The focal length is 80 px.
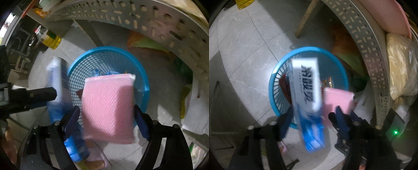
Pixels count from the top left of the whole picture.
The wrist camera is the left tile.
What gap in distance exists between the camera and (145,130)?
0.06 m

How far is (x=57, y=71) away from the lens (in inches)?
4.27

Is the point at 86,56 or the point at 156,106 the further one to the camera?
the point at 156,106

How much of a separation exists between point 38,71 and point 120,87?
113.6 cm

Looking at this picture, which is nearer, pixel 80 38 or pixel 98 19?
pixel 98 19

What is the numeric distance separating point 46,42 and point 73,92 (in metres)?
0.78

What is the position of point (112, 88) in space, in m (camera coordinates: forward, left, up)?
(0.105, -0.008, -0.003)

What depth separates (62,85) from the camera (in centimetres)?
10.8

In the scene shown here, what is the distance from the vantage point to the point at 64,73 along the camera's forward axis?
0.388 ft

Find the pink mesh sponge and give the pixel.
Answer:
(108, 104)

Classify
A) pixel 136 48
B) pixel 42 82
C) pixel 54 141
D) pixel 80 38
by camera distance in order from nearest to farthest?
pixel 54 141 → pixel 136 48 → pixel 80 38 → pixel 42 82

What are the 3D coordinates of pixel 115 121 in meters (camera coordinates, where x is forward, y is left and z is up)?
(0.084, -0.010, -0.040)

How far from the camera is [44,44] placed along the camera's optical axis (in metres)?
0.60

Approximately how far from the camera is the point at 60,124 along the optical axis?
6.4cm

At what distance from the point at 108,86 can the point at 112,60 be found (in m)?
0.20

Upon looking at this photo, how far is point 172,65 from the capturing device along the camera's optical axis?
0.32 meters

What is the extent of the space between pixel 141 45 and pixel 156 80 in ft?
0.59

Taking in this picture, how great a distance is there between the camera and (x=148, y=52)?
36.2cm
